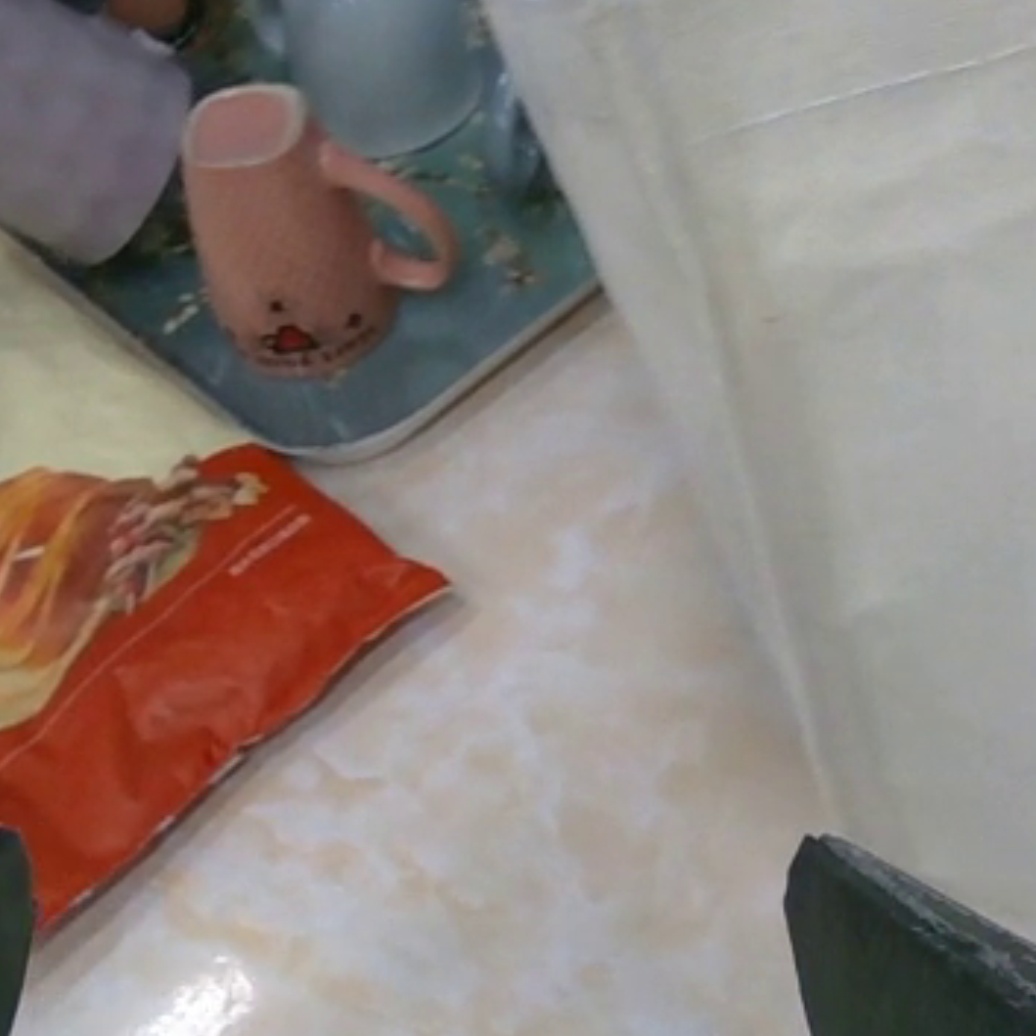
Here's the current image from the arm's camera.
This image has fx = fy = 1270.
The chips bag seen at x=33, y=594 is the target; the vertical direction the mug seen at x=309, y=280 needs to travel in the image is down.
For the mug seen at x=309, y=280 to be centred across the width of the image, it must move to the right.
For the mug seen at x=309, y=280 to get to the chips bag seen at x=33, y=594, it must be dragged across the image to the left.
